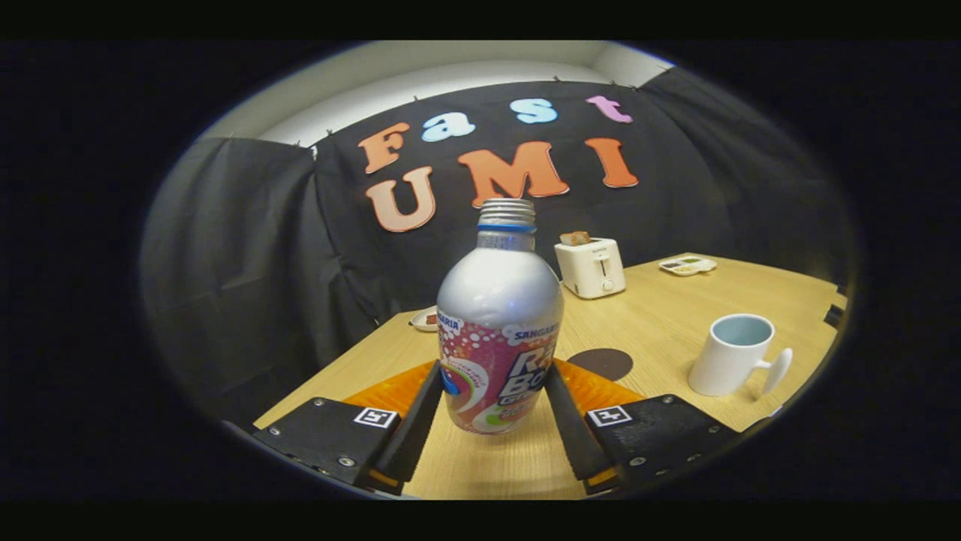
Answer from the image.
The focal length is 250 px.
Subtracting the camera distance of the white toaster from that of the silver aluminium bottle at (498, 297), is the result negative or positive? Negative
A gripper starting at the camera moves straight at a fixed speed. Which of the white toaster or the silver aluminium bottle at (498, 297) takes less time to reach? The silver aluminium bottle
